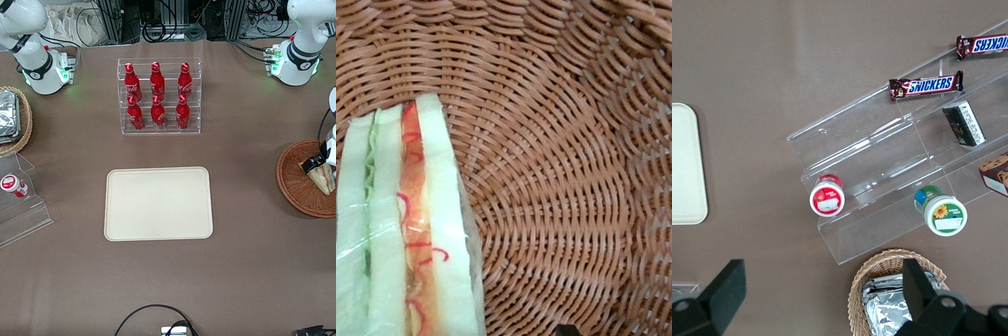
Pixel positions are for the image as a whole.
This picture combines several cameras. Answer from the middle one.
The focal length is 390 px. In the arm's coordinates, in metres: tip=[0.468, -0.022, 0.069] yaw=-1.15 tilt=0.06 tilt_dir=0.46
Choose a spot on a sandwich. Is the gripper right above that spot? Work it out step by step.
Sandwich: pixel (405, 263)
Spot straight below the gripper: (444, 332)
Error right in the picture ≈ -0.011 m
Error up in the picture ≈ 0.036 m
Picture right, in the arm's axes = (cos(yaw), sin(yaw)) = (cos(-1.15), sin(-1.15)) = (0.408, -0.913)
Picture up, in the arm's axes = (-sin(yaw), cos(yaw)) = (0.913, 0.408)
Move = error right * picture right + error up * picture up = -0.011 * (0.408, -0.913) + 0.036 * (0.913, 0.408) = (0.028, 0.025) m
New position = tip + move = (0.468, -0.022) + (0.028, 0.025) = (0.496, 0.003) m
Distance to move = sqrt(0.028^2 + 0.025^2) = 0.038 m
Lined up (within 0.02 m)? 0.038 >= 0.02, so no
